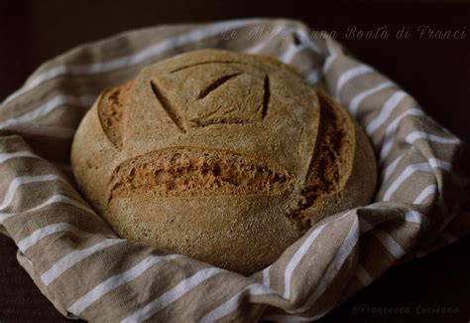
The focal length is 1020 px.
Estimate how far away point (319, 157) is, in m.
0.80
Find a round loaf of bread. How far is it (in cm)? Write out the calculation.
Position in the image: (220, 157)
Endpoints: (71, 151), (375, 163)
Apparent size = √((375 − 71)² + (163 − 151)²) = 304 px
True size ≈ 23.5 cm
Distance = focal length × true size ÷ apparent size = 1020 × 23.5 ÷ 304 = 78.8 cm
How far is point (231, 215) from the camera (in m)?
0.76
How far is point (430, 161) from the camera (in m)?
0.81
